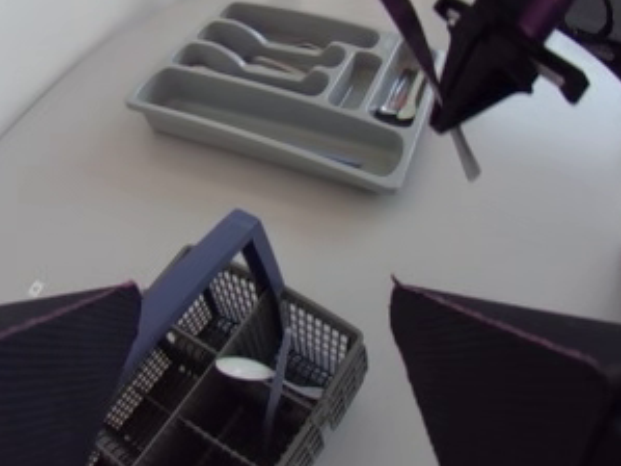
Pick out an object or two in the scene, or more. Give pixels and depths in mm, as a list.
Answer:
- basket [223, 406]: 344 mm

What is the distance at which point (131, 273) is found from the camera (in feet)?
1.548

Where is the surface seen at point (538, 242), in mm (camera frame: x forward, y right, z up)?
(474, 250, -16)

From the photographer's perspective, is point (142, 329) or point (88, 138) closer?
point (142, 329)

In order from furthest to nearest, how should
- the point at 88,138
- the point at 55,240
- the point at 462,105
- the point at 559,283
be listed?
the point at 88,138, the point at 55,240, the point at 559,283, the point at 462,105

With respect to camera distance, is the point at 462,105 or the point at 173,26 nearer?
the point at 462,105

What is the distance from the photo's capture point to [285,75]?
61.6cm

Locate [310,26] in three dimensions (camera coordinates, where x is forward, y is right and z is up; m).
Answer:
(0.671, 0.004, 0.314)

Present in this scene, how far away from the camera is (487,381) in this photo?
72 mm

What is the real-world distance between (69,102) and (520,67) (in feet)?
2.121

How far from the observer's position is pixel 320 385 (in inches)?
15.38

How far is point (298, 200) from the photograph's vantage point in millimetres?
521

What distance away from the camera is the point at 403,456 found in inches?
14.19

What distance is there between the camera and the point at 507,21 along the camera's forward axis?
292mm

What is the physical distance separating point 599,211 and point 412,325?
1.671 feet

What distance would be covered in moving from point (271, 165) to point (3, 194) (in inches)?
14.72

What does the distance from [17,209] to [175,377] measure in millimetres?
343

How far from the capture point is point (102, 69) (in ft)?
2.297
